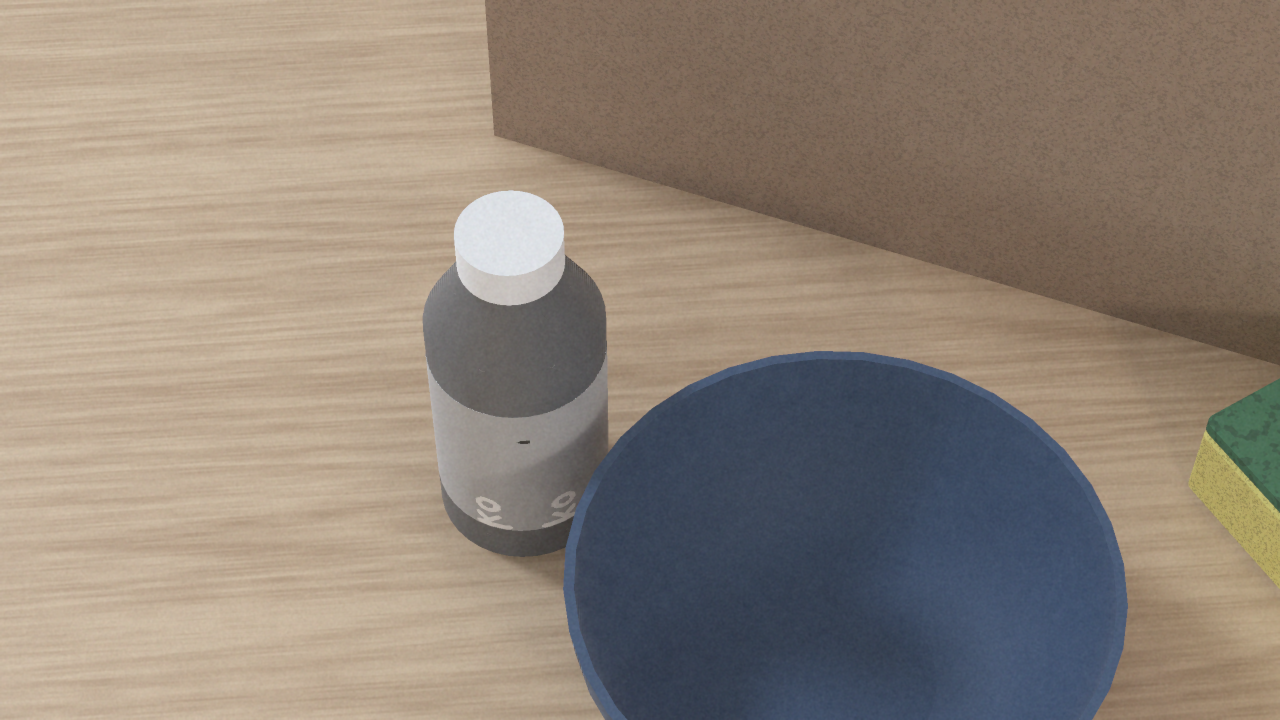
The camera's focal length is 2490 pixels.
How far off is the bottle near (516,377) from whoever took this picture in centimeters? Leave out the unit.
69.2
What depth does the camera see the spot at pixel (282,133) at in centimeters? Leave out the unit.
86.6
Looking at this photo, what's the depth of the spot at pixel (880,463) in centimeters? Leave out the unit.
75.3
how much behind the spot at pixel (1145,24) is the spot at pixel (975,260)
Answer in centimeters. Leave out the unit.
10.8
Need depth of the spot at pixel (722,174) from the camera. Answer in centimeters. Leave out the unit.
83.6
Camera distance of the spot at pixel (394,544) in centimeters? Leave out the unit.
76.6
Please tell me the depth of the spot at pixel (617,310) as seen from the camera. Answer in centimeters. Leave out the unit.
82.0
